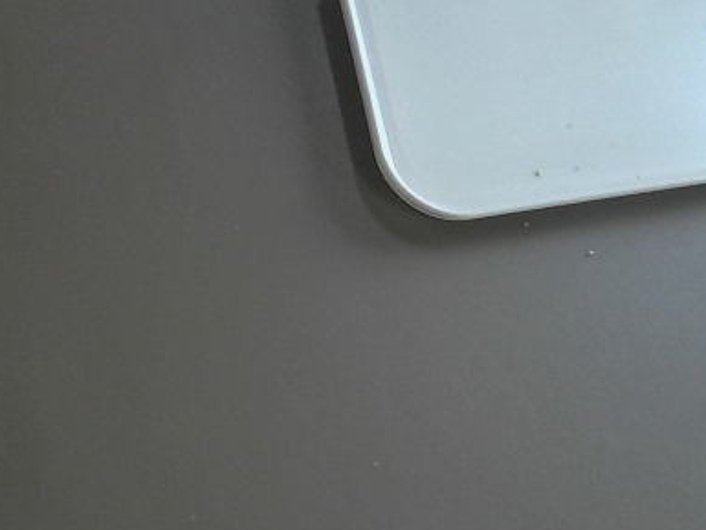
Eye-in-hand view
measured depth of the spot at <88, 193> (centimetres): 32.2
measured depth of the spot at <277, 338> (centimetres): 32.6
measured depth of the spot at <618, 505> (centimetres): 34.4
